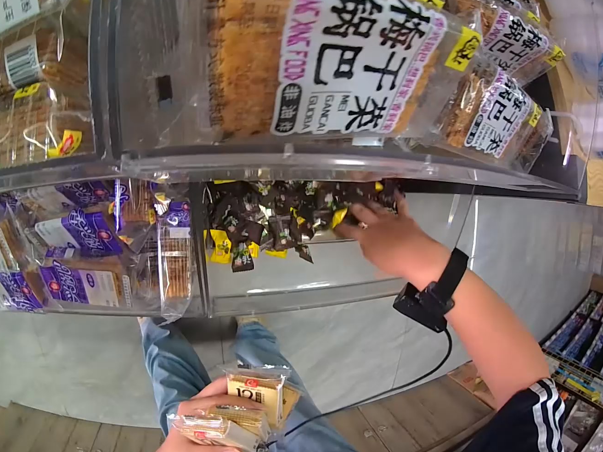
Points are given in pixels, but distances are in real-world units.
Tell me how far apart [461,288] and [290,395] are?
0.629ft

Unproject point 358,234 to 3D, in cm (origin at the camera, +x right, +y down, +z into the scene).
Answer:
(7.6, 1.1, 37.1)

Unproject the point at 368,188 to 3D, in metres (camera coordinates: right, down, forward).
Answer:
(0.097, -0.054, 0.400)

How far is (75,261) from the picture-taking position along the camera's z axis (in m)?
0.19

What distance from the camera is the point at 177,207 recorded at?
0.680 ft

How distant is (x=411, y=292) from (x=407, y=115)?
0.787 feet

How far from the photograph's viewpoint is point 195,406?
184 millimetres

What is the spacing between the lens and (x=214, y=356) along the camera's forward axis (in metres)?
0.96

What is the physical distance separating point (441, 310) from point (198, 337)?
0.93 meters

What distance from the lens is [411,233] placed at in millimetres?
317

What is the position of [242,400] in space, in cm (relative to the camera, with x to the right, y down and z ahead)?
(-4.4, 14.3, 19.5)

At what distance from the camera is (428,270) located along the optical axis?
0.28m

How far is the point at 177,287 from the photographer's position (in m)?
0.21

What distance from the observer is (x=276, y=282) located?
3.140ft

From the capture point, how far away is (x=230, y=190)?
13.00 inches

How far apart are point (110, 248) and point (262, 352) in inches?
24.93
